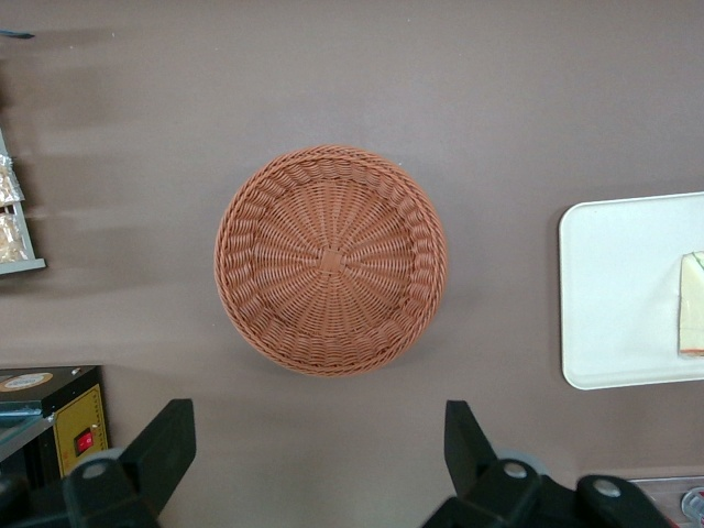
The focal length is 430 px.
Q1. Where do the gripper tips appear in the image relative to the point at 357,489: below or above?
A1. Above.

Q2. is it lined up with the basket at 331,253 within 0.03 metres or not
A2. Yes.

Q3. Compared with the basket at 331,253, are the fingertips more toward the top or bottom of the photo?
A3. Bottom.

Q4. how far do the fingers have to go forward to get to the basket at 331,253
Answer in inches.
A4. 16.4 inches.

